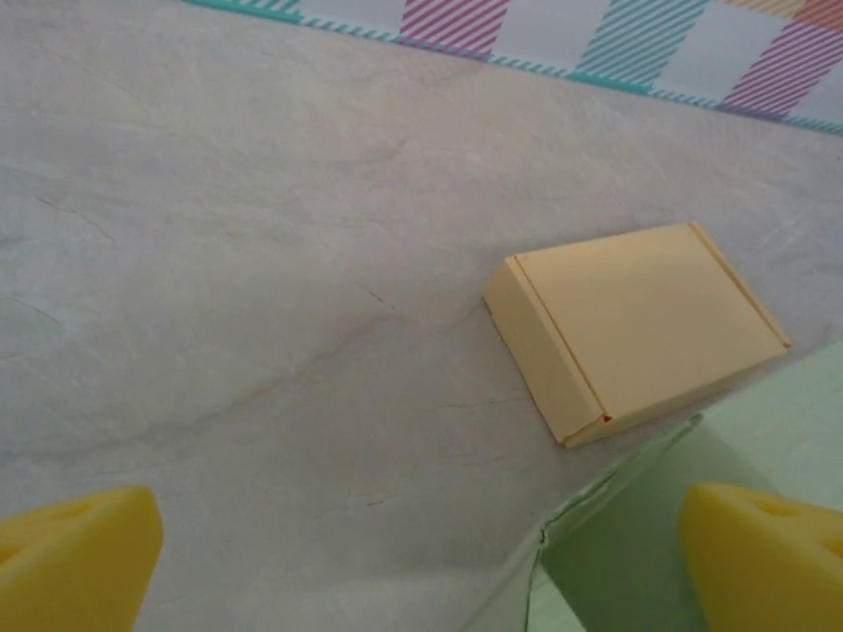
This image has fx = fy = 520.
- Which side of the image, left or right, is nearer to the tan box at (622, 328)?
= right
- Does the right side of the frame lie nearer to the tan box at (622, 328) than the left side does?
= yes
